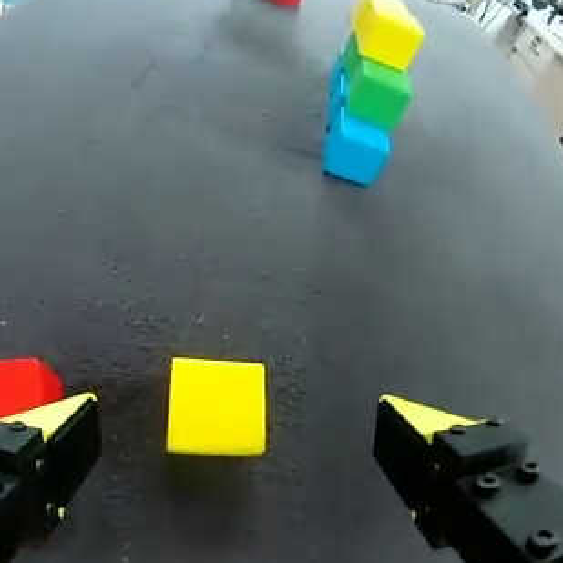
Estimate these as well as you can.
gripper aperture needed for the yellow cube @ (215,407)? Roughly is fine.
Maybe 3 cm.
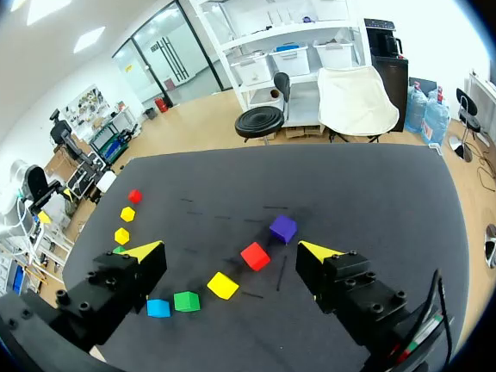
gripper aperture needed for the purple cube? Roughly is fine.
Maybe 4 cm.
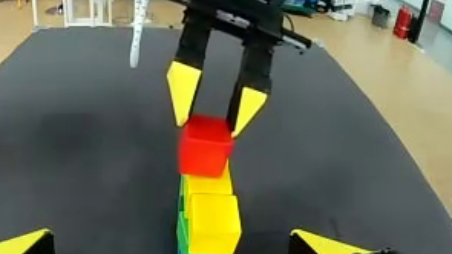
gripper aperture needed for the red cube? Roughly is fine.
Maybe 3 cm.
